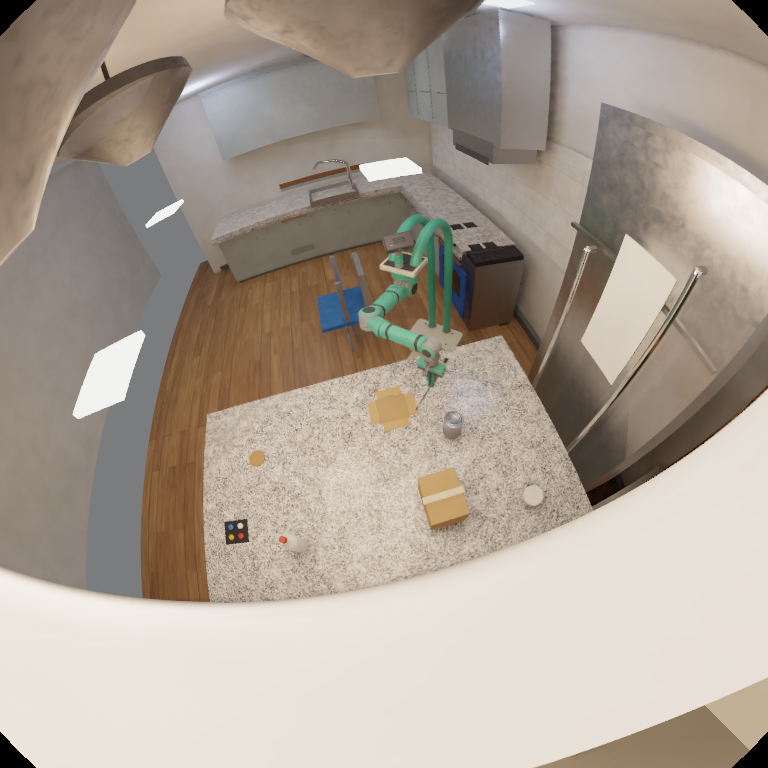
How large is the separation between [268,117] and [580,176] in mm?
3697

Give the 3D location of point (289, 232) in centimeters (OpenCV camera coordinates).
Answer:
(-133.6, -214.2, 392.4)

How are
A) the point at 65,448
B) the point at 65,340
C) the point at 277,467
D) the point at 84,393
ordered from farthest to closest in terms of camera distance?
1. the point at 65,340
2. the point at 65,448
3. the point at 277,467
4. the point at 84,393

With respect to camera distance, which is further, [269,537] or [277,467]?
[277,467]

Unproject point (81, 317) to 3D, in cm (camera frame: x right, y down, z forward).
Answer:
(-433.6, -95.3, 290.1)

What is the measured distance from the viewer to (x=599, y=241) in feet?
3.260

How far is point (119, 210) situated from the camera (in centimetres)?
371.9

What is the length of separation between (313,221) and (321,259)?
2.066 feet

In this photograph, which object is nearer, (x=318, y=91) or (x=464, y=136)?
(x=464, y=136)

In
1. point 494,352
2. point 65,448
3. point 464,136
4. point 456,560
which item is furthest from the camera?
point 65,448

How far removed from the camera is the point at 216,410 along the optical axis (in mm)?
3008

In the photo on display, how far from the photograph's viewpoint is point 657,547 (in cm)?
3.2

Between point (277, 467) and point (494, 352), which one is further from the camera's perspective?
point (494, 352)

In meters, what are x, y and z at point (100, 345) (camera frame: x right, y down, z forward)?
(-4.250, -0.577, 3.292)

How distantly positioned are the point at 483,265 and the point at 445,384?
1.351 m

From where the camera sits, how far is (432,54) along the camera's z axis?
183.9cm

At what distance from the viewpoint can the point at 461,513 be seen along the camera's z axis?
1.182 m

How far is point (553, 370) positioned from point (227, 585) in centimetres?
222.1

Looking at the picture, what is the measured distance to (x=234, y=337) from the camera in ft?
11.898

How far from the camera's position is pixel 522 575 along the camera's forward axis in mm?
84

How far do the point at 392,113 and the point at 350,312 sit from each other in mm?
3320

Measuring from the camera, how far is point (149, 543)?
2191mm

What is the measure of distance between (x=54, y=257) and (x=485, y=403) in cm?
543.8
